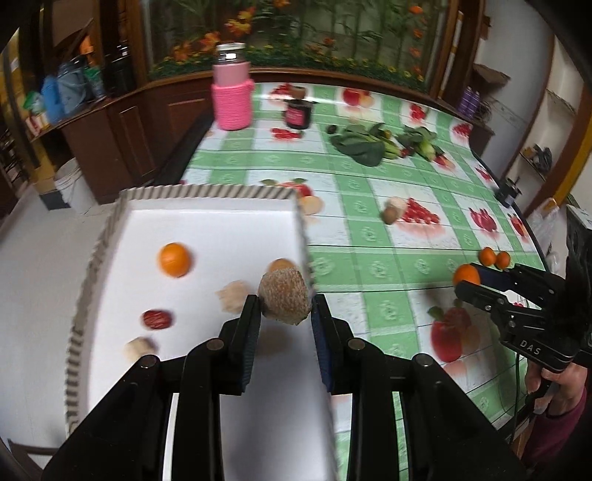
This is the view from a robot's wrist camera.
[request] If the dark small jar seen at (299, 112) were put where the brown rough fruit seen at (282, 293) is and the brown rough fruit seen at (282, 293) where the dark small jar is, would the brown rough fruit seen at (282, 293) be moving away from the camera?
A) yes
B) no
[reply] A) yes
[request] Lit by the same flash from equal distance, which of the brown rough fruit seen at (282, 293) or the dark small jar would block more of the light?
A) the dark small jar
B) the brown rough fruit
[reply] A) the dark small jar
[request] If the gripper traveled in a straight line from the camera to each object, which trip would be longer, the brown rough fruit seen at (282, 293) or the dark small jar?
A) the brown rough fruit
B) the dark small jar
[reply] B) the dark small jar
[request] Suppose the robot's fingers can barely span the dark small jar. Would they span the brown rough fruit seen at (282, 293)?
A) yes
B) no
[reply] A) yes
